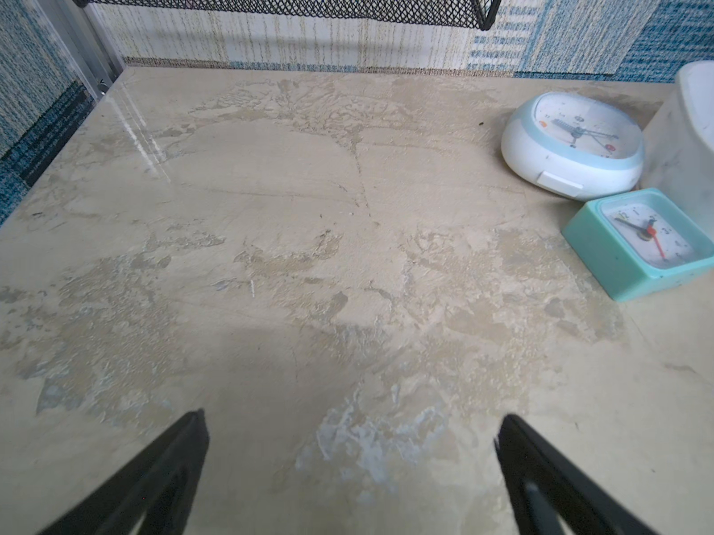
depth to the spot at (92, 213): 223 millimeters
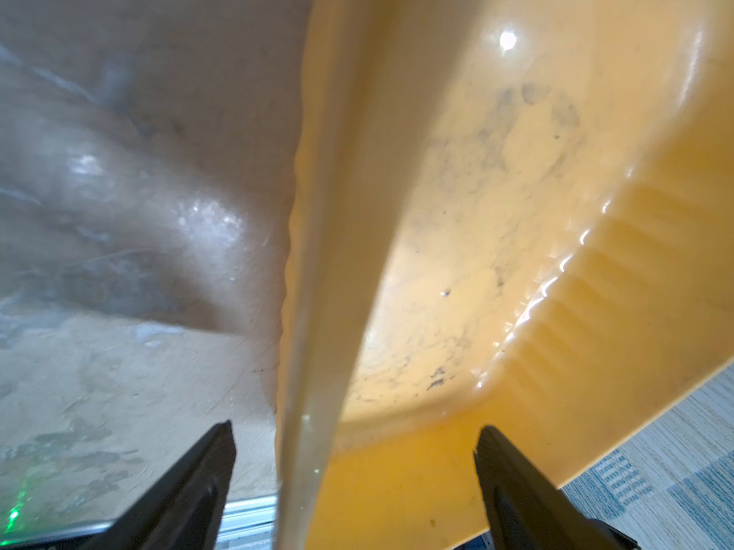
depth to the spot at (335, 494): 165 millimeters
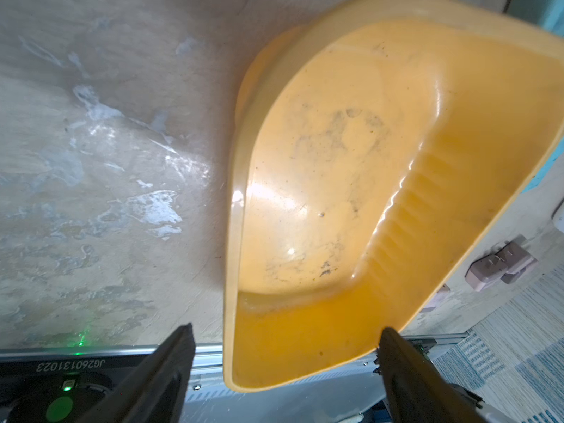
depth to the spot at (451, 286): 390 millimeters
